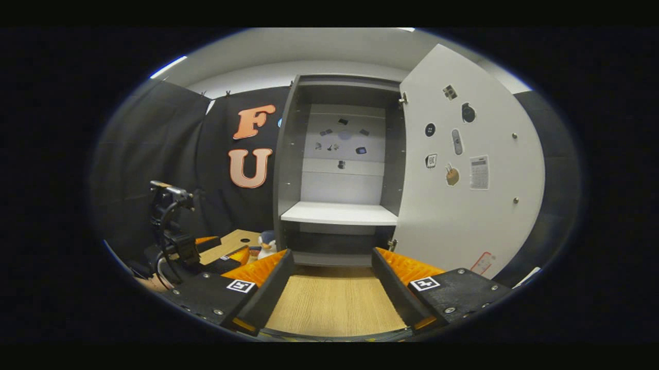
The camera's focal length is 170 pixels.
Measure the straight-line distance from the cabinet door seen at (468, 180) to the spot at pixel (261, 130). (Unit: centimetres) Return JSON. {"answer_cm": 108.4}
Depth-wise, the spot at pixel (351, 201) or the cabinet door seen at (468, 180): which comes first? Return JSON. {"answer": "cabinet door seen at (468, 180)"}
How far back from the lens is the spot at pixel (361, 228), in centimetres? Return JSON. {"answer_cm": 86.8}
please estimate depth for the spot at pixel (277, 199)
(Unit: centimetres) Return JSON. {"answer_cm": 48.7}
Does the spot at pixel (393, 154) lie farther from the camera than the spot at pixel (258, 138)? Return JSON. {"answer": false}
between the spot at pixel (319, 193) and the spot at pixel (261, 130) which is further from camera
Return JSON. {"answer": "spot at pixel (261, 130)"}
